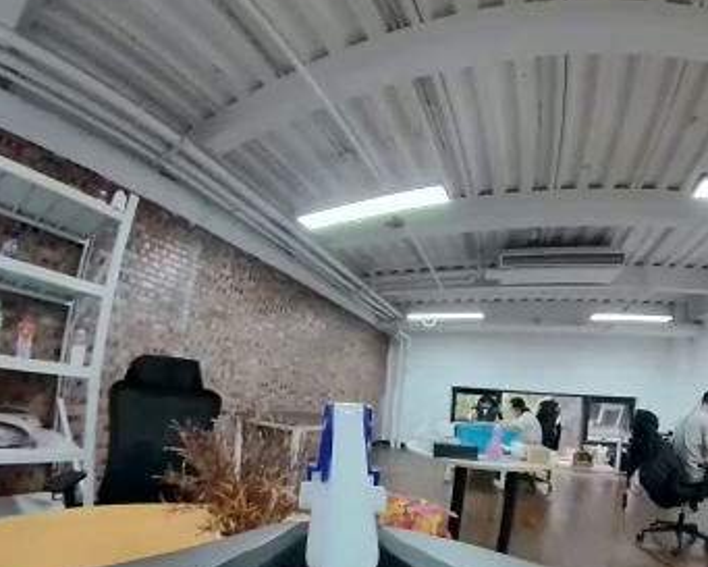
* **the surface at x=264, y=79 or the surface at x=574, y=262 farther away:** the surface at x=574, y=262
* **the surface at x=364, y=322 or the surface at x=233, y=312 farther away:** the surface at x=364, y=322
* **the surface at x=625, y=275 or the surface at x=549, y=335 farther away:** the surface at x=549, y=335
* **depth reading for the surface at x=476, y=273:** 15 ft
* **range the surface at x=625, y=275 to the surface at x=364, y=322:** 14 ft
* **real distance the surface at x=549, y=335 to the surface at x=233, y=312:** 16 ft
